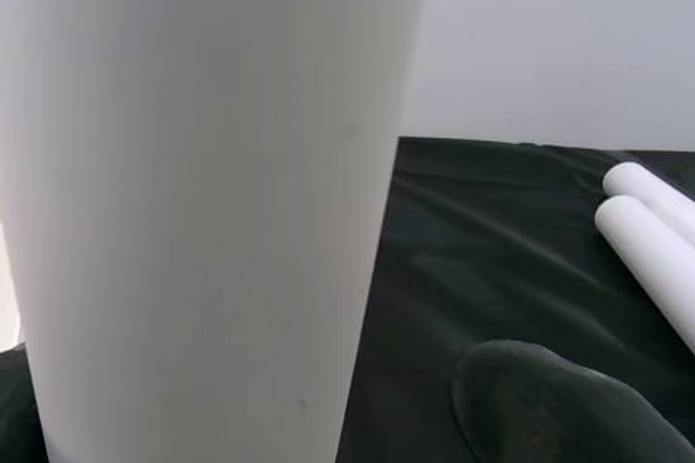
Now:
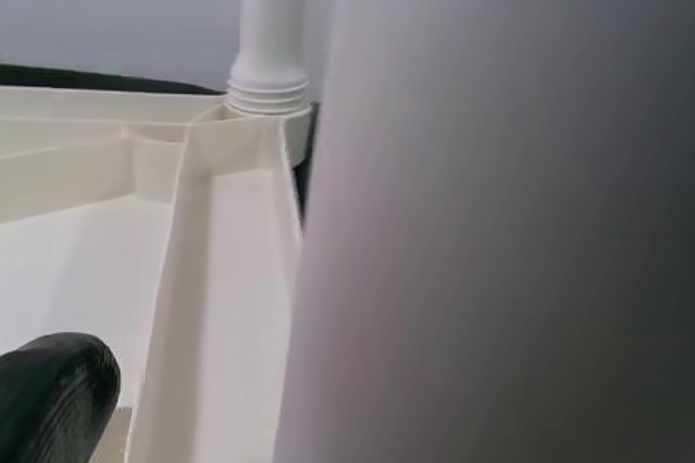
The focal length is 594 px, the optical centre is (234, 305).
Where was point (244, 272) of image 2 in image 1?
hidden
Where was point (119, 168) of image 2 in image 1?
out of view
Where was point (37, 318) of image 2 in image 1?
out of view
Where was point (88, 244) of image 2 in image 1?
out of view
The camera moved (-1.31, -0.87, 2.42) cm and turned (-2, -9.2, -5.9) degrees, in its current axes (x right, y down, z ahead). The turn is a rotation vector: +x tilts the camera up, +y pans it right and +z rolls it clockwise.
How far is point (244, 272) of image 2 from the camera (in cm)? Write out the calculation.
Match in image 1: hidden, so can't triangulate
Depth by eye ≈ 22.9 cm
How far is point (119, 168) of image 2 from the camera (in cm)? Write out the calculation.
Match in image 1: out of view, so can't triangulate
Depth by eye ≈ 31.0 cm
